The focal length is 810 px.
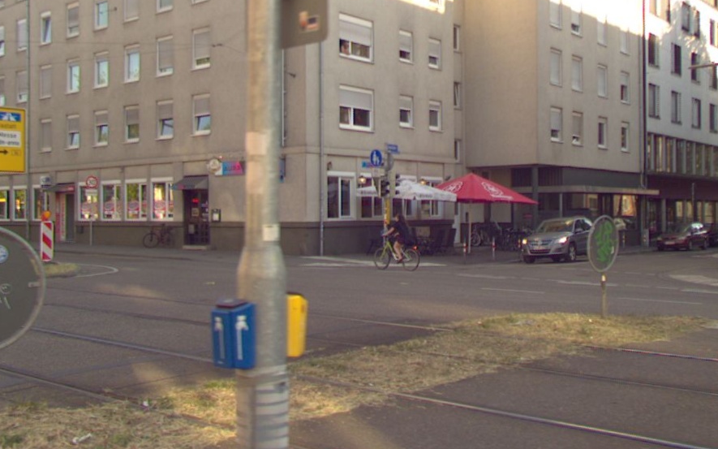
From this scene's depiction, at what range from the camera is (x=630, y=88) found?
45.0 meters

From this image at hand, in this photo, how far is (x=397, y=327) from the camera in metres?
10.0

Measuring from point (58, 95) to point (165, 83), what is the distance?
898 cm

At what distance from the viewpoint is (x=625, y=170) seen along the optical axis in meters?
44.3

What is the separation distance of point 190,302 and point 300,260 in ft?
53.7

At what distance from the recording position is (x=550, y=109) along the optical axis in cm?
3784

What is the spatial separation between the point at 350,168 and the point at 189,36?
9.11 meters

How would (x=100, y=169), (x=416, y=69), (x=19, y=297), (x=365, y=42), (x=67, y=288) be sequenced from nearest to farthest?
(x=19, y=297) < (x=67, y=288) < (x=365, y=42) < (x=416, y=69) < (x=100, y=169)

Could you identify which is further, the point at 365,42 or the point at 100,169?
the point at 100,169

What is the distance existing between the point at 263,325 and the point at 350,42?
22996mm

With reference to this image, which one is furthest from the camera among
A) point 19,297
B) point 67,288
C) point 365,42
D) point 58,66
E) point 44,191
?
point 44,191

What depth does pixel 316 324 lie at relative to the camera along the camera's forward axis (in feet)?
33.8

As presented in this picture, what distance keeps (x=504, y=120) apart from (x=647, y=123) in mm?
13651

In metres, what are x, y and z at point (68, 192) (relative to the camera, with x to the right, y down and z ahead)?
(-14.19, -1.51, 39.74)

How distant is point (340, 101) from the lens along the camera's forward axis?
3111cm

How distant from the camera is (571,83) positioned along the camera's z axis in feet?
130

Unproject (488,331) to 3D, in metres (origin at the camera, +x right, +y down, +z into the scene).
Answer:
(1.50, 1.20, 9.36)

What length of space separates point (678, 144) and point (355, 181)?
97.1 ft

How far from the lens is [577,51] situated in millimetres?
40012

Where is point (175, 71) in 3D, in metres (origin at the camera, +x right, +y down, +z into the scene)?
(-7.83, -6.40, 34.49)

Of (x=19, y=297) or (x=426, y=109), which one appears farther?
(x=426, y=109)

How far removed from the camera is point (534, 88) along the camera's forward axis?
3680cm

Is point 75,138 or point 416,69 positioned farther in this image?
point 75,138
